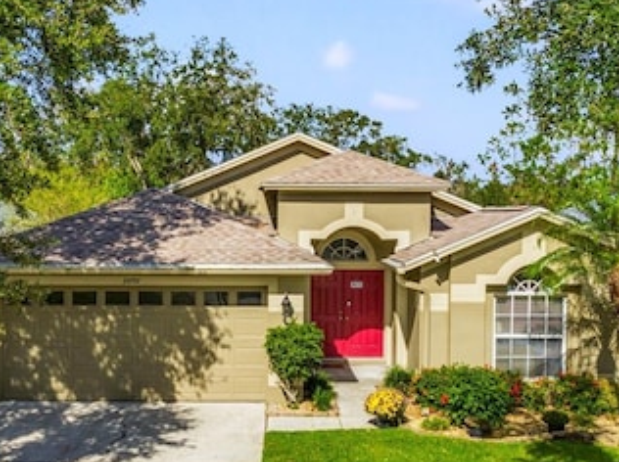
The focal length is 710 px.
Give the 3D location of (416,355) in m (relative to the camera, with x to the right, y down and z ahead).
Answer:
(2.43, 2.90, 16.46)

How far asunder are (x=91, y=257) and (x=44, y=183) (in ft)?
13.8

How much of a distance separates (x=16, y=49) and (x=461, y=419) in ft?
31.1

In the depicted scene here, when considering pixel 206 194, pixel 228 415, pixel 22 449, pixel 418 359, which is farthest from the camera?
pixel 206 194

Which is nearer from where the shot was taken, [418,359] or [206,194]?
[418,359]

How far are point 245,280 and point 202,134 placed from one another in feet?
70.8

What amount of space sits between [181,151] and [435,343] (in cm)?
2247

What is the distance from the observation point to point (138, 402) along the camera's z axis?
14.5 metres

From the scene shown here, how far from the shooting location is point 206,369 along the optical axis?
1479cm

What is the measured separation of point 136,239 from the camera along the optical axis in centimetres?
1548

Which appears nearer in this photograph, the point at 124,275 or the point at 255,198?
the point at 124,275

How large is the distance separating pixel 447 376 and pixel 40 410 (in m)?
8.09

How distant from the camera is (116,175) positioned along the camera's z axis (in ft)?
119

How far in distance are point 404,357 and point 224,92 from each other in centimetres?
2123

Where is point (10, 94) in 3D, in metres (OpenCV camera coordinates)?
(-3.55, -1.61, 8.28)

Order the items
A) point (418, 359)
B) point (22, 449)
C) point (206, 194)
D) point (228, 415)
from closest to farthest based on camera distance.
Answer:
point (22, 449) < point (228, 415) < point (418, 359) < point (206, 194)

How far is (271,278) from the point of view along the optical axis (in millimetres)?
14918

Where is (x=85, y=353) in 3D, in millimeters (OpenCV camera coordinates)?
(-4732, 2581, 14415)

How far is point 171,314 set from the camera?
14.7 m

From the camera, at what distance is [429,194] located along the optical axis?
59.7 feet

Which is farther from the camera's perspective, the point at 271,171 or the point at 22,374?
the point at 271,171

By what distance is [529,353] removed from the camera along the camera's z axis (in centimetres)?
1596

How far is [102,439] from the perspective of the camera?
39.7 ft
